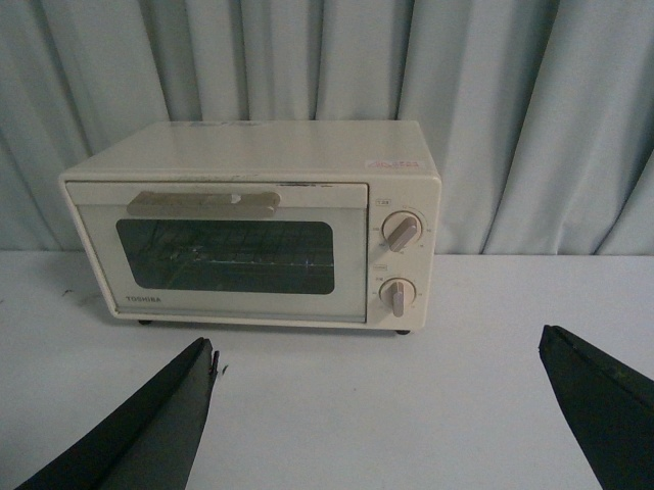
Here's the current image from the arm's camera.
To center on the small boxy cream-white toaster oven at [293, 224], the arm must translate left.
In this image, the depth of the small boxy cream-white toaster oven is roughly 38.6 cm.
